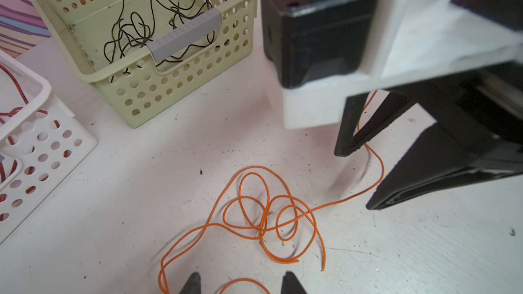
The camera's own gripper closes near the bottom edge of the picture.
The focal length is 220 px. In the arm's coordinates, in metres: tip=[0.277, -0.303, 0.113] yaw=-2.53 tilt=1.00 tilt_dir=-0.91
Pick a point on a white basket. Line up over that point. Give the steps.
White basket: at (49, 149)
Going straight down, the gripper lands at: (247, 293)
Error right in the image ≈ -0.189 m
Error up in the image ≈ 0.113 m
Image right, in the arm's axes = (cos(yaw), sin(yaw)) = (cos(-2.53), sin(-2.53)) = (-0.819, -0.574)
Image up, in the arm's axes = (-sin(yaw), cos(yaw)) = (0.574, -0.819)
Move = error right × image right + error up × image up = -0.189 × (-0.819, -0.574) + 0.113 × (0.574, -0.819) = (0.220, 0.016) m
New position = tip + move = (0.277, -0.303) + (0.220, 0.016) = (0.497, -0.287) m
Length of the move = √(0.220² + 0.016²) = 0.221 m
Lined up already (within 0.02 m)? 0.221 ≥ 0.02, so no
